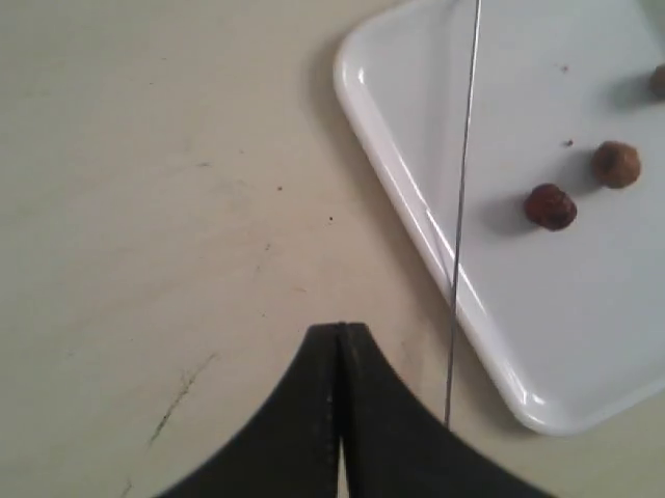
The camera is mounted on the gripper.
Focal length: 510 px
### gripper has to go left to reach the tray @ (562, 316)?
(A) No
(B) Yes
A

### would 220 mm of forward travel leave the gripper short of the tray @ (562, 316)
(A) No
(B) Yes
A

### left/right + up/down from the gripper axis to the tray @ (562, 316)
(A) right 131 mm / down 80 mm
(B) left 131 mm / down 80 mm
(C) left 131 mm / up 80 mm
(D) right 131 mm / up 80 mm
A

